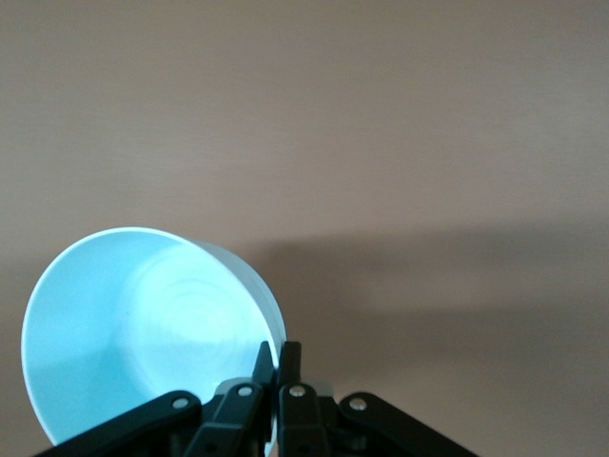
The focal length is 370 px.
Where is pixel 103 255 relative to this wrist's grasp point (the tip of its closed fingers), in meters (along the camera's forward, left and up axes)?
(0.007, 0.084, 0.048)

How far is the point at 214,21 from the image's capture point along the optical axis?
0.264m

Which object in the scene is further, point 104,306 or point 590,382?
point 590,382

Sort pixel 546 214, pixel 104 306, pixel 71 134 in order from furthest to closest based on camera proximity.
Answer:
1. pixel 71 134
2. pixel 546 214
3. pixel 104 306

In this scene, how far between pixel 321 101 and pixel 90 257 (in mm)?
178

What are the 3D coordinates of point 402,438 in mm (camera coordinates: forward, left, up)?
(94, -25, -54)

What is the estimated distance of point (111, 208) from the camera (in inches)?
11.14

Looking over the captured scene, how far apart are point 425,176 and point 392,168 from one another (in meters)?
0.024

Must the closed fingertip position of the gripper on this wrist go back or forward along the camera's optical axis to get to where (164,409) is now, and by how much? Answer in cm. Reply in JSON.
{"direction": "back", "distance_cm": 5.8}

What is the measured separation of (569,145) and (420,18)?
0.439 feet

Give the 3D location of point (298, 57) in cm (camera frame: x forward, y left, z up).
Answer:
(26.1, 0.6, 12.3)

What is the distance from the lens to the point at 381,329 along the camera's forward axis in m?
0.269

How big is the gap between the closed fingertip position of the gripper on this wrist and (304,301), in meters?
0.110

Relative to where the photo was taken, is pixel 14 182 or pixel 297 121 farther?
pixel 14 182

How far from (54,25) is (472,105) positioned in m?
0.313

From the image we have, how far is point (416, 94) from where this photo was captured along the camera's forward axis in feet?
0.837

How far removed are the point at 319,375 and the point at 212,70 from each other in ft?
0.782

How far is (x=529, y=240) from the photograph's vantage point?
0.838ft

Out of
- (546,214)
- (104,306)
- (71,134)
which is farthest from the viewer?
(71,134)

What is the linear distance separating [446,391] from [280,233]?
0.168 metres

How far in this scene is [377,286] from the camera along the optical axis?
26.7 cm

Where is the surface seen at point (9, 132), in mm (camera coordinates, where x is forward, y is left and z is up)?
(286, 233, 76)

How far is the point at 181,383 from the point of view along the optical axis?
0.646ft

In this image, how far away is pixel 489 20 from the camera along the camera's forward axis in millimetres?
247

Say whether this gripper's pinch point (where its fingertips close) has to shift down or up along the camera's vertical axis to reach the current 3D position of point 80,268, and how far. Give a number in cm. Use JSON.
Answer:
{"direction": "up", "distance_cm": 4.2}

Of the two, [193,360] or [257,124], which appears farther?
[257,124]

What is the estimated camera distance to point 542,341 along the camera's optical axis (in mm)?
259
